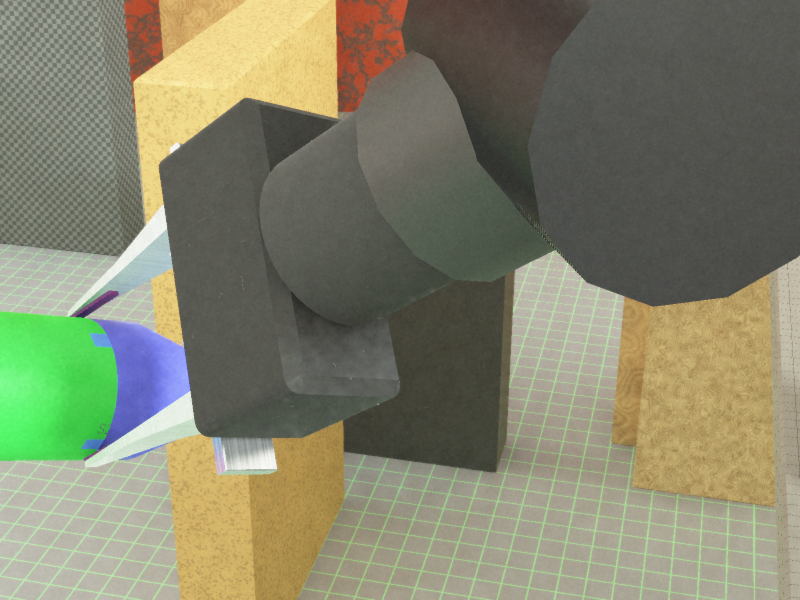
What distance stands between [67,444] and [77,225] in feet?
7.86

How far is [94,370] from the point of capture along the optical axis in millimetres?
523

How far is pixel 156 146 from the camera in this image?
4.545 ft

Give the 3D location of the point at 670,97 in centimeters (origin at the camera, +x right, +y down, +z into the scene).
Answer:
(6.4, -4.8, 30.7)

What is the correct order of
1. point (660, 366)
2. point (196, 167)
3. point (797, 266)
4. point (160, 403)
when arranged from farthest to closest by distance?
point (660, 366), point (797, 266), point (160, 403), point (196, 167)

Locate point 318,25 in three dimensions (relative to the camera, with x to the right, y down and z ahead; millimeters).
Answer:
(-102, -344, 1630)

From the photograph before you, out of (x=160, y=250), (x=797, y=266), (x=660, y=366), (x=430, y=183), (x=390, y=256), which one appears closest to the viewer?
(x=430, y=183)

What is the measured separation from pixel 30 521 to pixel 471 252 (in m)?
1.76

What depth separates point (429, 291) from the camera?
41.3 centimetres

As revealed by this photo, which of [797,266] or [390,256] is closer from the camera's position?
[390,256]

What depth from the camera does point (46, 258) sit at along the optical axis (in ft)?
9.34

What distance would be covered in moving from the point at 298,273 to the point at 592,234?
12.3cm

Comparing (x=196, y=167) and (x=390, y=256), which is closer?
(x=390, y=256)

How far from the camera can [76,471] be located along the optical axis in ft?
6.96

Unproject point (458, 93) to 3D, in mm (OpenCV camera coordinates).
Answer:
(16, -55, 347)

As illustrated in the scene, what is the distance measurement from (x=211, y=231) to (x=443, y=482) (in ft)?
5.53

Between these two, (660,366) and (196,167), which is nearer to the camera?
(196,167)

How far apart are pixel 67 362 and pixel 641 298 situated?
10.60 inches

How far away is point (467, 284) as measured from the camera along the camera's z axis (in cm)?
197.7

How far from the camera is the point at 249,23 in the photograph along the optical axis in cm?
155.3

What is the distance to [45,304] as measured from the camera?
265.0 cm

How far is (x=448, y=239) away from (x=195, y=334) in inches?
4.66

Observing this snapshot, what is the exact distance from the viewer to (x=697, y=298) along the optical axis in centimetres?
33.5
